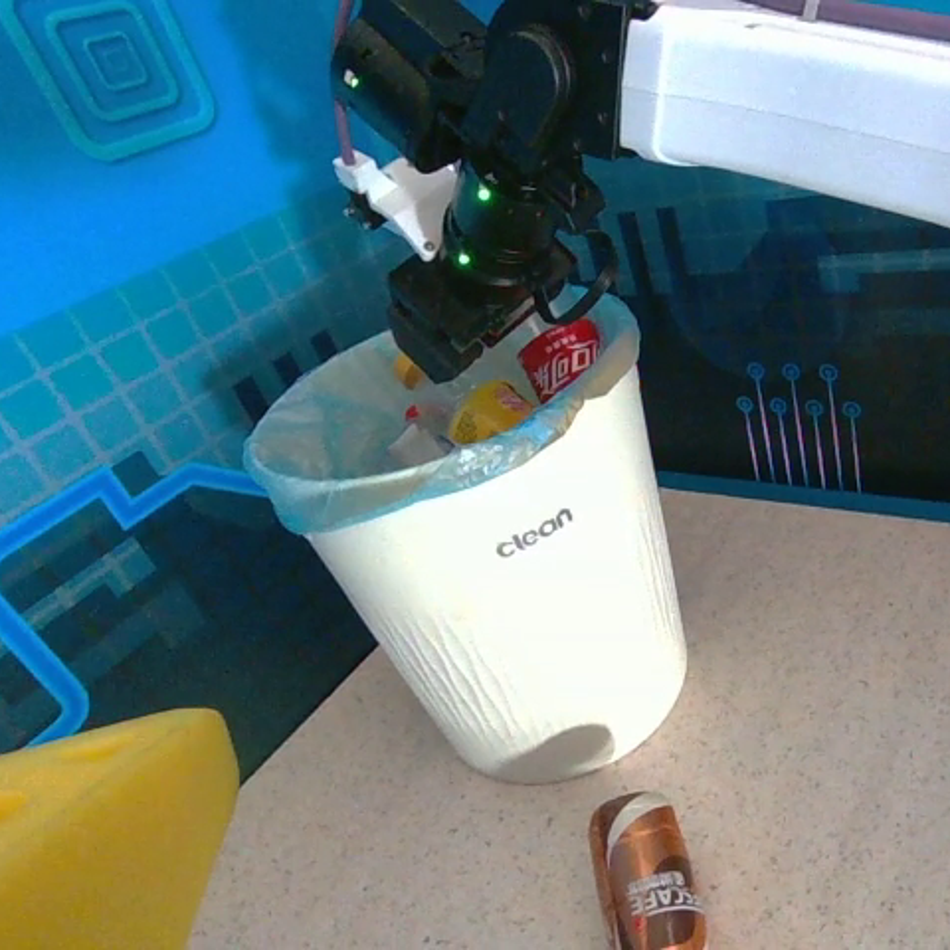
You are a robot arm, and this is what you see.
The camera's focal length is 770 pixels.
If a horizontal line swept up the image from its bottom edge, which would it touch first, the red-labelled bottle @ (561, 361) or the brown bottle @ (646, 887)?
the brown bottle

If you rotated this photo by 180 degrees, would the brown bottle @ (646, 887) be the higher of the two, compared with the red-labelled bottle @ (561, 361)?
yes

